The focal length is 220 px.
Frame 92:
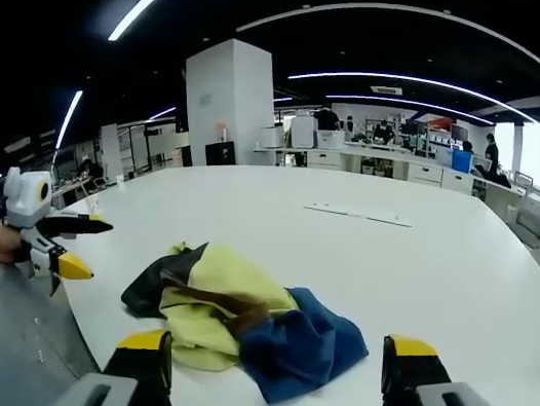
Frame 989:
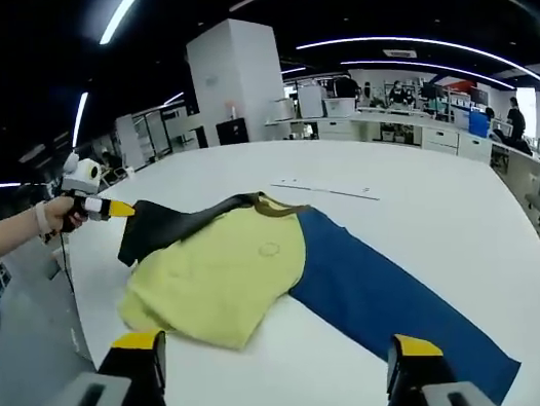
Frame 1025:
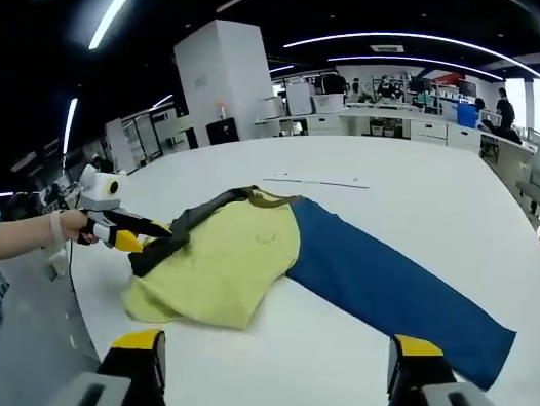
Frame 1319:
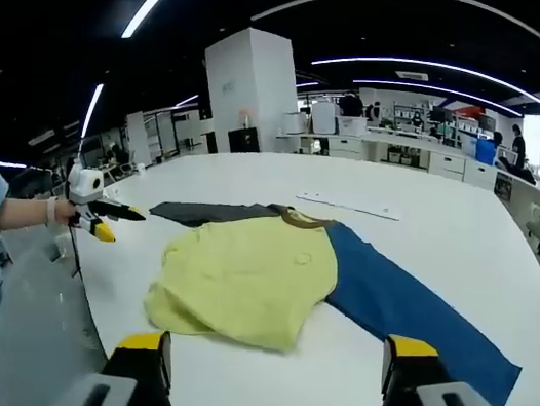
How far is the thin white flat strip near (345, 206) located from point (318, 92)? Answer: 639.3 cm
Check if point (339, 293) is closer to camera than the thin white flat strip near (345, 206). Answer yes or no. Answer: yes
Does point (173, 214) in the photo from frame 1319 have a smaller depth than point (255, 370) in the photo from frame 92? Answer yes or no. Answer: no
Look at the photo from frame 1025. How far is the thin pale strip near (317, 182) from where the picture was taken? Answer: 53.0 cm
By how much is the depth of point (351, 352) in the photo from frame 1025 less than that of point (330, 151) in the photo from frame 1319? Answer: 225.1 cm
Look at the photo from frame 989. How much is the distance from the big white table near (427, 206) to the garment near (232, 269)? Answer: 39.9 cm
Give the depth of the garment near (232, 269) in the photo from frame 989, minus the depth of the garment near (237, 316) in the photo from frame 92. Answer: 11.3 cm
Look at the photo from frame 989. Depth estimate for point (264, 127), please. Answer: 299.3 cm
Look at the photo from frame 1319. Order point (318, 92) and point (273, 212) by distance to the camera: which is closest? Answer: point (273, 212)
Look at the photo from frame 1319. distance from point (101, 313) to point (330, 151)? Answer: 250.3 cm
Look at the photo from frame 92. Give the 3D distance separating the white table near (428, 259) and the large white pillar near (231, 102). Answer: 297.2 cm
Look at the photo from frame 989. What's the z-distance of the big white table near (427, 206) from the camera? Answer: 36.4 cm
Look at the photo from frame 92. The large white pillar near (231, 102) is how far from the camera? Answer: 274.1 cm
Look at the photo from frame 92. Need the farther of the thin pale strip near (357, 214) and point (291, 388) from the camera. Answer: the thin pale strip near (357, 214)
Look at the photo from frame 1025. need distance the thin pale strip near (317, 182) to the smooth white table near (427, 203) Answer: 27.0 cm
